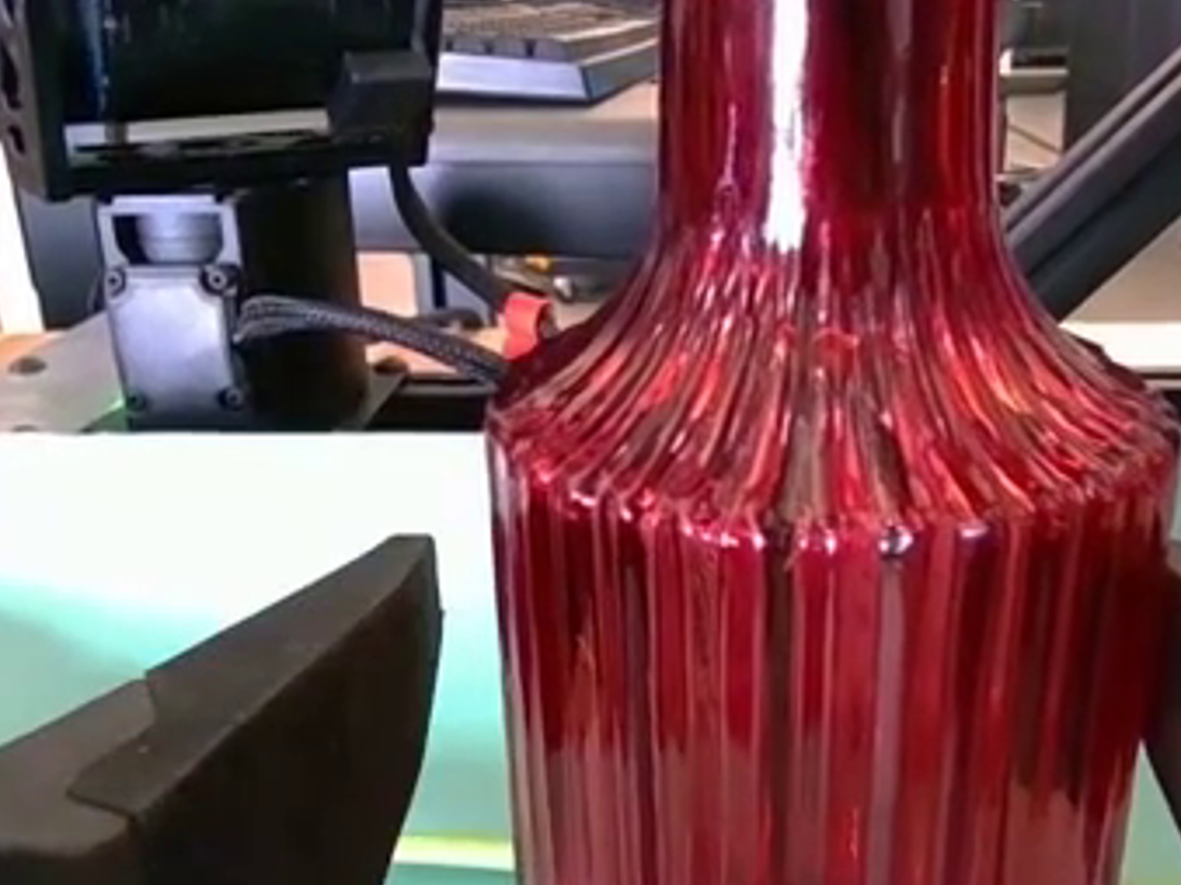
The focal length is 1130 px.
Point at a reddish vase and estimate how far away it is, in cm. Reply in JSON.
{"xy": [841, 475], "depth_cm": 8.0}
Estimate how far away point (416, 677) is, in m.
0.097
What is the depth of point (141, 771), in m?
0.062
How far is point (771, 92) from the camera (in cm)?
8.3
